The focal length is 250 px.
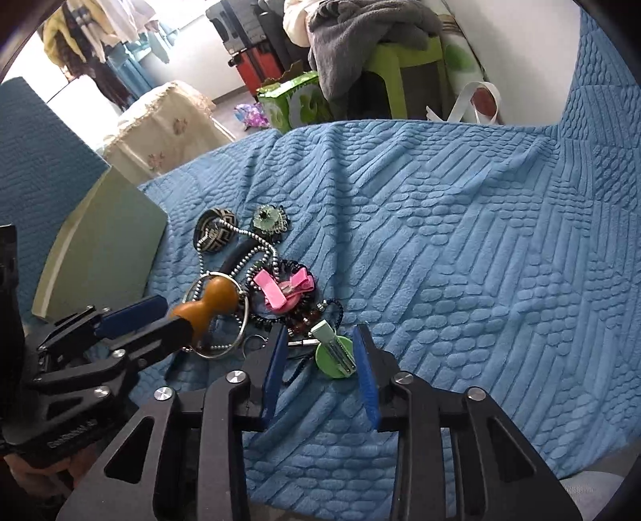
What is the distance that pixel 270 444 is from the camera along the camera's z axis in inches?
4.78

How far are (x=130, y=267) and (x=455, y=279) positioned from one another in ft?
0.983

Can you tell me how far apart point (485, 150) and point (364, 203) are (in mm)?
146

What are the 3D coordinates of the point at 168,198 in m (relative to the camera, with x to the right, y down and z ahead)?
(-0.227, -0.105, 0.313)

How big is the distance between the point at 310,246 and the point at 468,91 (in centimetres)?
43.0

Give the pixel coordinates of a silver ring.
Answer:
(216,317)

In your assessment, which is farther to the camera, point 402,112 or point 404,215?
point 402,112

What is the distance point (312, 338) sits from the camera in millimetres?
144

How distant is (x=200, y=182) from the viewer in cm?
28.8

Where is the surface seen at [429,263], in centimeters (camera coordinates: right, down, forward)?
(7.3, -0.2, 15.0)

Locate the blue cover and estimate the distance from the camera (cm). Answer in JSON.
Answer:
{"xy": [461, 249], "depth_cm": 14.9}

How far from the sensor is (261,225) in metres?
0.191

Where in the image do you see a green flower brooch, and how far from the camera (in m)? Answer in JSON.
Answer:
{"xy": [269, 219], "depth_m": 0.192}

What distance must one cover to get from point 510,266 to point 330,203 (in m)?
0.144

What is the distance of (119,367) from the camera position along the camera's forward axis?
0.260ft

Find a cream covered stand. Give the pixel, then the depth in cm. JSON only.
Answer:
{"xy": [168, 116], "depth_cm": 49.9}

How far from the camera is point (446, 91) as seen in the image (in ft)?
1.527

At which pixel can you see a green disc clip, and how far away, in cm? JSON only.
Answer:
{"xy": [335, 355], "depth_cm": 12.9}

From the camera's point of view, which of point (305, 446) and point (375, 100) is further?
point (375, 100)

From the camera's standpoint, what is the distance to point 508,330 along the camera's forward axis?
11.5cm

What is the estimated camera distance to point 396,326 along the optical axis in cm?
13.9

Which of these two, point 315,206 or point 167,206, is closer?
point 315,206

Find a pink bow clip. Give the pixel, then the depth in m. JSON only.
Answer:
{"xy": [287, 287], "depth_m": 0.155}
